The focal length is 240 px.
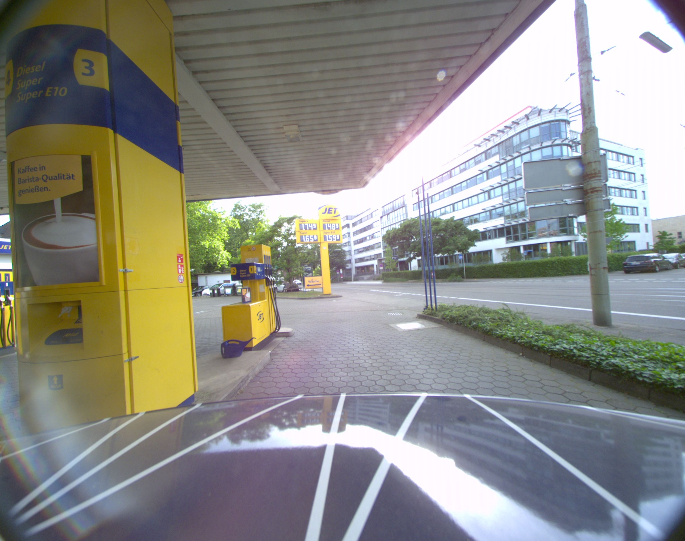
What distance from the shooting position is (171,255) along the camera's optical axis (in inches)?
102

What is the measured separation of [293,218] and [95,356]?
25415mm

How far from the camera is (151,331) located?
225 centimetres

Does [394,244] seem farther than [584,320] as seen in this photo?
Yes

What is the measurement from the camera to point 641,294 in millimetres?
11201

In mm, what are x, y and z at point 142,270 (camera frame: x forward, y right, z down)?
(2196, -1843, -22)

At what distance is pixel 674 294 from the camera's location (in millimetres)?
10642

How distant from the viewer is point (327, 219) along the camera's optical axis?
820 inches

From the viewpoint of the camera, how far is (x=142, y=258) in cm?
221

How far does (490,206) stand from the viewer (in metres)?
37.2

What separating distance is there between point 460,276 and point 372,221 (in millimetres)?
43955

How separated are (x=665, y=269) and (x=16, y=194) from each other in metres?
37.2

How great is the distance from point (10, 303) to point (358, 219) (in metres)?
79.9

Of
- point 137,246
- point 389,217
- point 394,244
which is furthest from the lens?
point 389,217

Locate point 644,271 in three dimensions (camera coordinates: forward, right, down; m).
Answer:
(22.29, 27.91, -0.11)

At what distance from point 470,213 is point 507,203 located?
6197 mm

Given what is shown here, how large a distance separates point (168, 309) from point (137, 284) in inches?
17.8

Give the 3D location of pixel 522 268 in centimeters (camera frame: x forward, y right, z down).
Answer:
(2598, 1928, -47)

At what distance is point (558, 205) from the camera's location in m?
6.20

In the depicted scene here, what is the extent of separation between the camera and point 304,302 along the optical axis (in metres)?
17.7

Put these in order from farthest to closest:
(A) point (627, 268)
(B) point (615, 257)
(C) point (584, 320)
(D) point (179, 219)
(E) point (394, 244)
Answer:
(E) point (394, 244), (B) point (615, 257), (A) point (627, 268), (C) point (584, 320), (D) point (179, 219)

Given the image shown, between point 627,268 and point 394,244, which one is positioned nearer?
point 627,268

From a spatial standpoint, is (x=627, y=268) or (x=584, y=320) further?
(x=627, y=268)
